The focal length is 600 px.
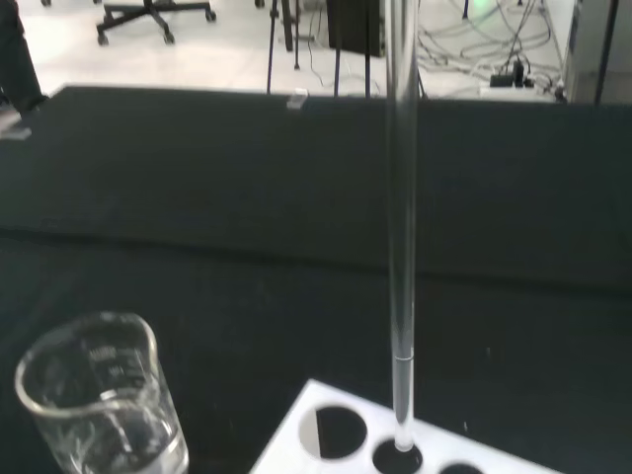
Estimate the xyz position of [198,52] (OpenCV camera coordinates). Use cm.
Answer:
(-61.9, -95.8, 313.3)

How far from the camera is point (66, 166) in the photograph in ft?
2.188

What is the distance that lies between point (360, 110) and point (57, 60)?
9.594ft

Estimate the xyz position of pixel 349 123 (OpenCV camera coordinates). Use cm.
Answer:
(3.6, -13.5, 71.1)

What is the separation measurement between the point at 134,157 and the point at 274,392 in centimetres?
37.7

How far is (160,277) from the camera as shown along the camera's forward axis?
50.4 cm

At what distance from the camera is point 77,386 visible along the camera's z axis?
13.19 inches

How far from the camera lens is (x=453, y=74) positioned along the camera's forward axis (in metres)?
2.697

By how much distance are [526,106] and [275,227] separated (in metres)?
0.364

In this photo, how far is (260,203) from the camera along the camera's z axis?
0.585 m

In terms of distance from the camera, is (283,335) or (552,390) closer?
(552,390)

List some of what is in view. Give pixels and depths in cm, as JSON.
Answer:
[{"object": "rack", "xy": [464, 449], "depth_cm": 25.8}]

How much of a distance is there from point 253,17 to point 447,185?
10.693 ft

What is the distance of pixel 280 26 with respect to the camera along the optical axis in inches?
131.09

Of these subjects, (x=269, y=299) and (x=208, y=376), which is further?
(x=269, y=299)

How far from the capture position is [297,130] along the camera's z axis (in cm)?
70.4

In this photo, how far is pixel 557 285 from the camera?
1.535 ft

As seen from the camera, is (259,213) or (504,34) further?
(504,34)
